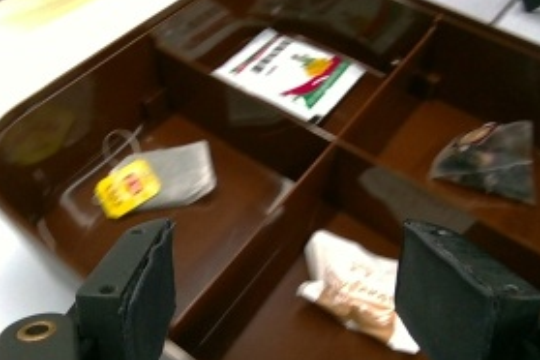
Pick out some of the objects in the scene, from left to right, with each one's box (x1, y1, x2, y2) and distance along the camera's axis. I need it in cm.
1. tea bag: [116, 141, 217, 211], 24.3 cm
2. white seasoning packet: [298, 230, 420, 354], 20.8 cm
3. tea bag: [430, 120, 536, 205], 23.7 cm

